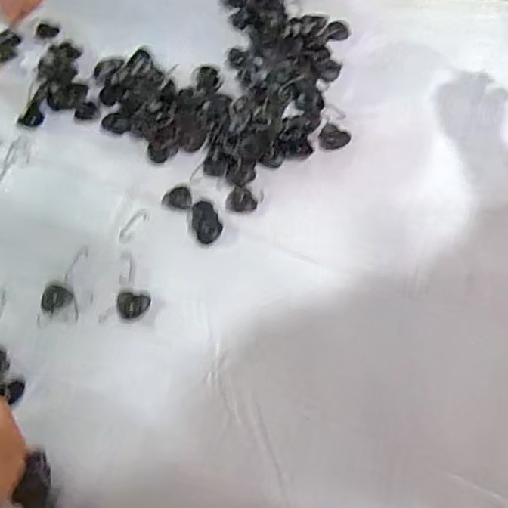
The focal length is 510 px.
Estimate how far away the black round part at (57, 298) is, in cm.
56.7
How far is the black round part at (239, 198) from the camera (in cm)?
60.6
